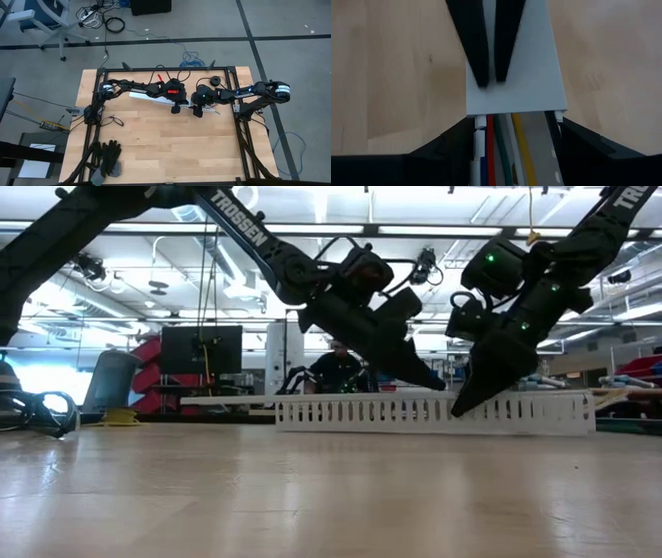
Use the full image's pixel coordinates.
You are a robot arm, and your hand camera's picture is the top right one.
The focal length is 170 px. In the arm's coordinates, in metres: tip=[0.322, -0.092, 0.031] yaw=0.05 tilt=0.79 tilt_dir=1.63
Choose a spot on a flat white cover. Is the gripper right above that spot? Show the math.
Flat white cover: at (530, 77)
Where the gripper would land: (514, 122)
Offset right in the image ≈ 0.008 m
Offset up in the image ≈ 0.021 m
Image right, in the arm's axes = (cos(yaw), sin(yaw)) = (cos(0.05), sin(0.05)) = (0.999, 0.050)
Image up, in the arm's axes = (-sin(yaw), cos(yaw)) = (-0.050, 0.999)
Move = offset right × image right + offset up × image up = 0.008 × (0.999, 0.050) + 0.021 × (-0.050, 0.999) = (0.007, 0.021) m
New position = tip + move = (0.322, -0.092) + (0.007, 0.021) = (0.329, -0.071) m
Length of the move = √(0.007² + 0.021²) = 0.022 m
Lined up (within 0.02 m)? 0.022 ≥ 0.02, so no
